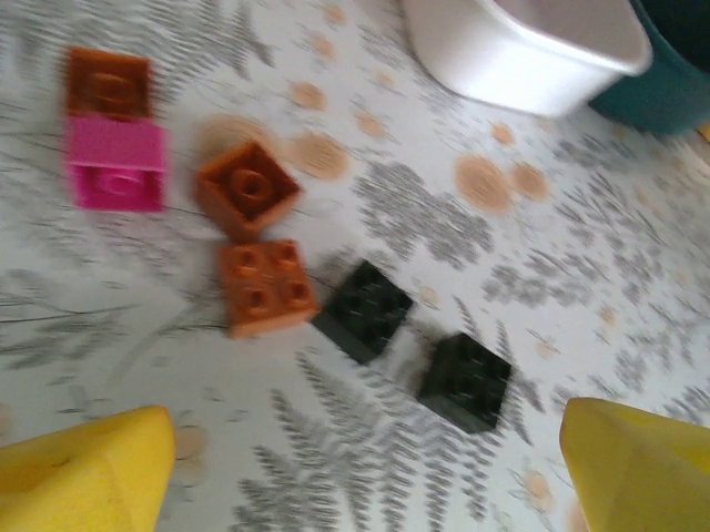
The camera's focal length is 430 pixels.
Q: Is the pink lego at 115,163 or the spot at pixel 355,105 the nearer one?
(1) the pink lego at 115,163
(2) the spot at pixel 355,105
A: 1
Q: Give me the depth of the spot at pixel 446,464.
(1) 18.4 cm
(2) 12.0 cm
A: 1
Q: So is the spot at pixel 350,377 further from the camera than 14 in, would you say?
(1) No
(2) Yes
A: 1
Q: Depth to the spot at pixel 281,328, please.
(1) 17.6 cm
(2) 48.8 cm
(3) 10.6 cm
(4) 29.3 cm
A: 1
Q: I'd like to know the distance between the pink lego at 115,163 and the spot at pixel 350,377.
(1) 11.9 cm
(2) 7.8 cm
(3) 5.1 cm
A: 1
